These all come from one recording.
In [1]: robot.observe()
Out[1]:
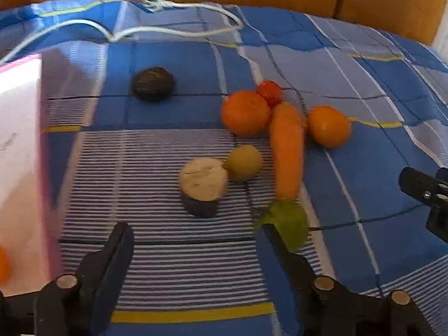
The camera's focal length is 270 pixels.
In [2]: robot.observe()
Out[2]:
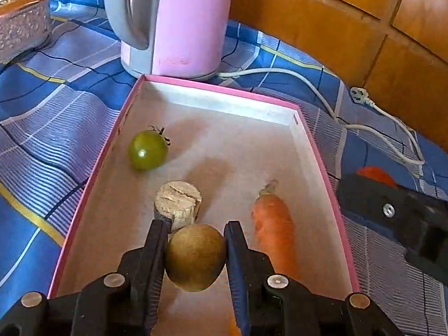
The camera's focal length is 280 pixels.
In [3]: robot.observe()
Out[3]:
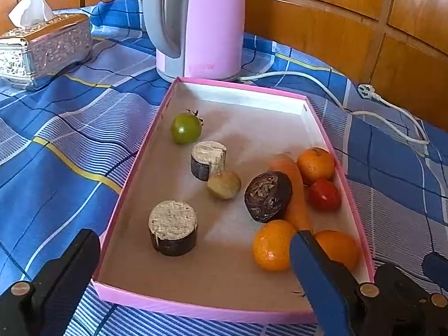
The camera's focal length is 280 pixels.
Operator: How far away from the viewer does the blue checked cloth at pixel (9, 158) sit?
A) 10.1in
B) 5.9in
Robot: A) 10.1in
